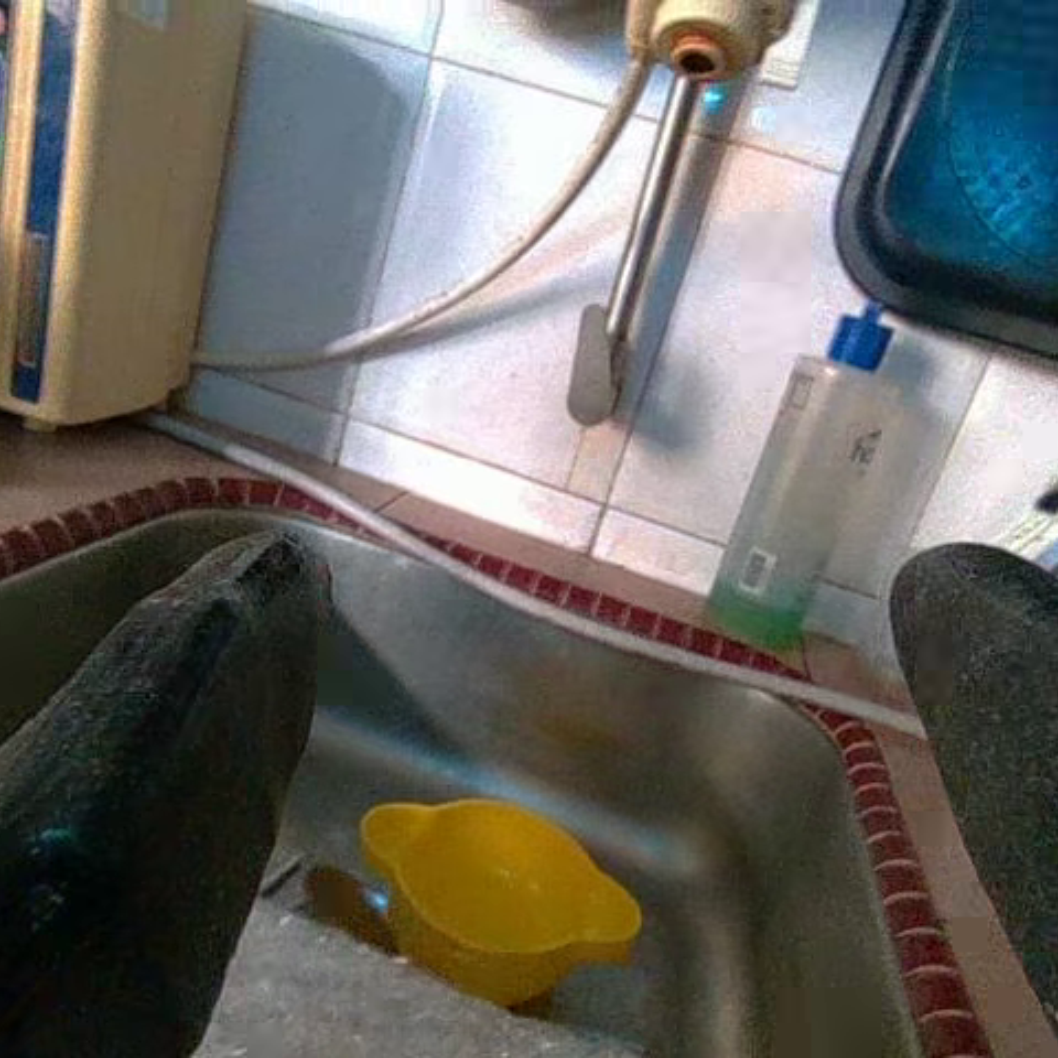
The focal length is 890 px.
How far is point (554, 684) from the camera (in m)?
0.539
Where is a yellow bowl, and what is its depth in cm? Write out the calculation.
Location: (483, 893)
Edge pixels: (365, 817), (600, 964)
Size in the image = sqrt((600 - 365)**2 + (964 - 817)**2) = 277 px
Physical size ~ 13.8 cm
Distance = focal length * physical size / size in the image = 890 * 13.8 / 277 = 44.3 cm
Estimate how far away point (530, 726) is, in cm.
55.0
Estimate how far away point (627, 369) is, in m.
0.576
